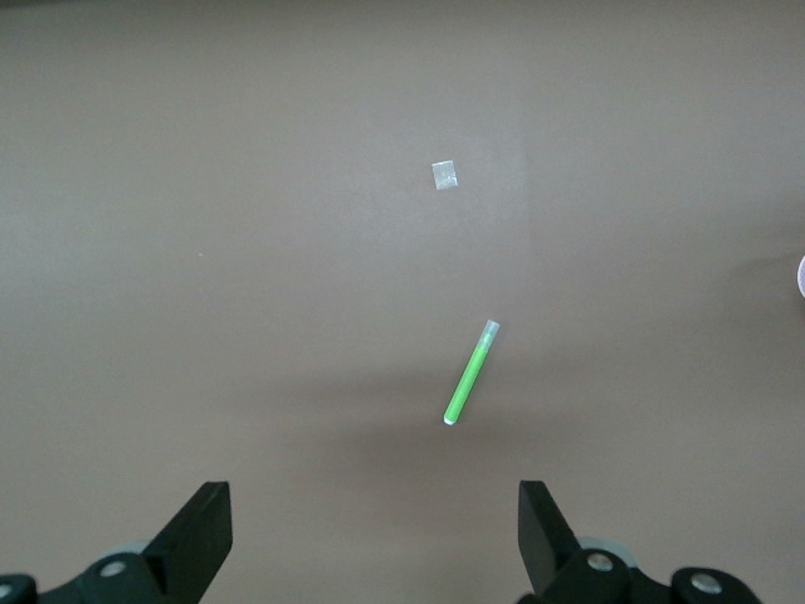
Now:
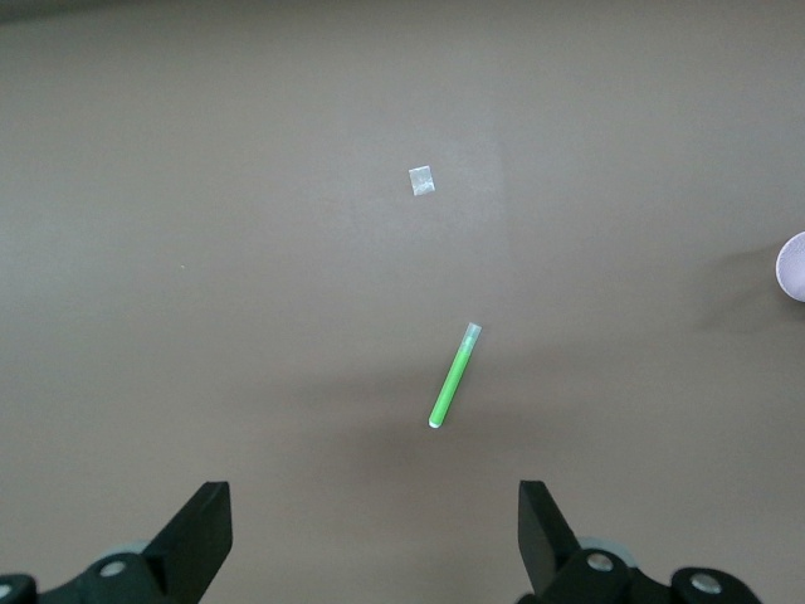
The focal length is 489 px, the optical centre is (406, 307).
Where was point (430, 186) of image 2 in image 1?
[453, 181]
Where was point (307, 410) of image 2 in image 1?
[321, 403]
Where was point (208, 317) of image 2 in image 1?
[224, 306]
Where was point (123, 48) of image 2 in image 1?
[148, 32]
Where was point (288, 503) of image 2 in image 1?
[299, 496]
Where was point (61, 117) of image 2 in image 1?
[83, 100]
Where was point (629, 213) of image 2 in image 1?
[653, 214]
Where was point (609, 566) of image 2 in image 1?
on the gripper
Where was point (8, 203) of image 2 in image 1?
[27, 185]
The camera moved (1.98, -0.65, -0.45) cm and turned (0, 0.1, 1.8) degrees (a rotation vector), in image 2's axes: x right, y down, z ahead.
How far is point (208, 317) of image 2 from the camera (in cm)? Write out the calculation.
In image 1: (224, 306)
Lens distortion: small
With the camera's turn undone = (224, 306) rotated by (0, -0.1, -1.8) degrees = (223, 312)
Parallax in x = 223 − 208 = 15 px
Pixels from centre = 223 − 406 = -183 px
Depth = (focal length × move right − pixels from centre × move ahead) ÷ parallax = (489 × 1.98 − (-183) × (-0.45)) ÷ 15 = (968.22 − 82.35) ÷ 15 = 885.87 ÷ 15 = 59.1 cm
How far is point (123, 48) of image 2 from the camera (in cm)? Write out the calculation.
In image 1: (148, 32)
Lens distortion: small
With the camera's turn undone = (148, 32) rotated by (0, -0.1, -1.8) degrees = (138, 40)
Parallax in x = 138 − 123 = 15 px
Pixels from centre = 138 − 406 = -268 px
Depth = (focal length × move right − pixels from centre × move ahead) ÷ parallax = (489 × 1.98 − (-268) × (-0.45)) ÷ 15 = (968.22 − 120.6) ÷ 15 = 847.62 ÷ 15 = 56.5 cm
